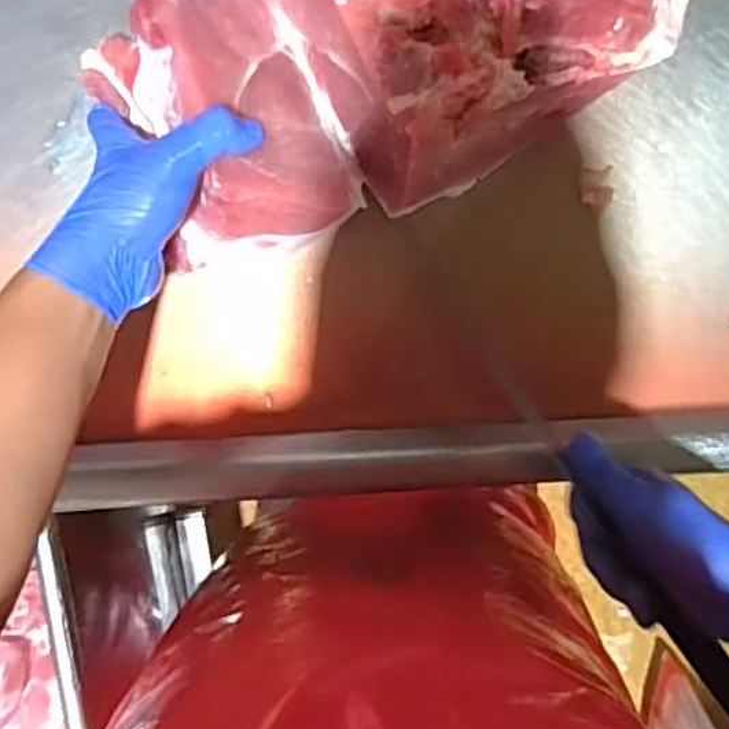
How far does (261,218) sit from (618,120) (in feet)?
0.86

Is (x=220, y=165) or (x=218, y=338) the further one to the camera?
(x=218, y=338)

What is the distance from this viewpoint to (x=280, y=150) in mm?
476

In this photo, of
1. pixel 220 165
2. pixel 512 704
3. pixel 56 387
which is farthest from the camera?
pixel 220 165

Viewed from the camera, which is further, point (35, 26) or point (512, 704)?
point (35, 26)

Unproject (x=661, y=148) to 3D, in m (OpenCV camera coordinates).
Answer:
(0.209, -0.152, 0.551)

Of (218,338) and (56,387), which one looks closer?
(56,387)

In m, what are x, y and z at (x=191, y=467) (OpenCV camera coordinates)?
(-0.138, 0.083, 0.680)

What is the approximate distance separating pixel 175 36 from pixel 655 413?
0.39 meters

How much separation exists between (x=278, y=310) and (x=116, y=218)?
148mm

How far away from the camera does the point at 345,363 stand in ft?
1.96

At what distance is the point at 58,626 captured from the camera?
0.69 meters

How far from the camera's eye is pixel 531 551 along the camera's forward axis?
2.252 ft

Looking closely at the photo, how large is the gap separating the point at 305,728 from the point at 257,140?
309 millimetres

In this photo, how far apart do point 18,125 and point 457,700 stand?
1.474 ft

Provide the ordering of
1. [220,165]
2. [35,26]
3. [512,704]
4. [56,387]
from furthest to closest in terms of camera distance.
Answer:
[35,26]
[220,165]
[56,387]
[512,704]

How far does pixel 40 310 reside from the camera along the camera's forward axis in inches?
15.99

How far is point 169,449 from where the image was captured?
67.1 cm

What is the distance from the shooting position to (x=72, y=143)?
0.55 metres

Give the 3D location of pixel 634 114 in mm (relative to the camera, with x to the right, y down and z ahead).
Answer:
(190, -175, 550)

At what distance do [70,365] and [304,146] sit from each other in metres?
0.18

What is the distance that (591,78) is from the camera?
0.49 meters

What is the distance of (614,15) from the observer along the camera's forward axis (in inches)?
18.51
